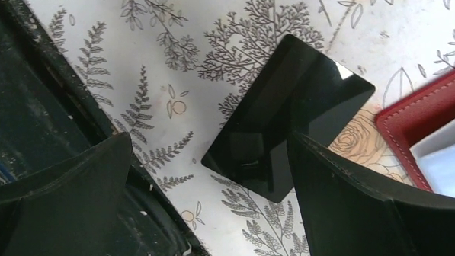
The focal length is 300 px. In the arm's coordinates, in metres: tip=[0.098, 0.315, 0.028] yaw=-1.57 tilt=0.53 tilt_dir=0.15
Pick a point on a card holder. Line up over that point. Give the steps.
Card holder: at (425, 111)
Going straight down, the gripper lands at: (210, 128)
Error right in the image ≈ 0.106 m
Error up in the image ≈ 0.015 m
Image right, in the arm's axes = (cos(yaw), sin(yaw)) = (cos(-1.57), sin(-1.57)) = (0.001, -1.000)
Image up, in the arm's axes = (-sin(yaw), cos(yaw)) = (1.000, 0.001)
Move = error right * image right + error up * image up = 0.106 * (0.001, -1.000) + 0.015 * (1.000, 0.001) = (0.015, -0.106) m
Target = tip + move = (0.098, 0.315) + (0.015, -0.106) = (0.113, 0.209) m
Length of the move = sqrt(0.015^2 + (-0.106)^2) = 0.107 m
Lined up to begin with (within 0.02 m)? 0.107 >= 0.02, so no
